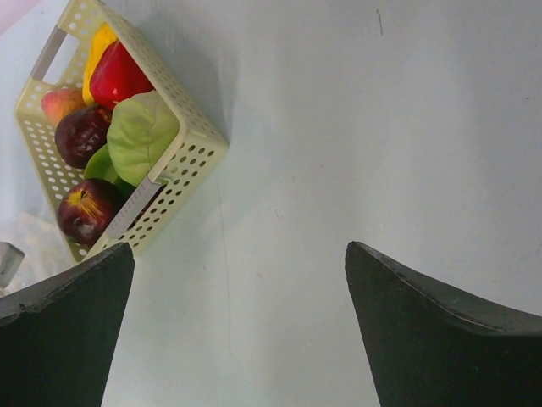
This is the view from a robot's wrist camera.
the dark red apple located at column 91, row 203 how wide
2.3 inches
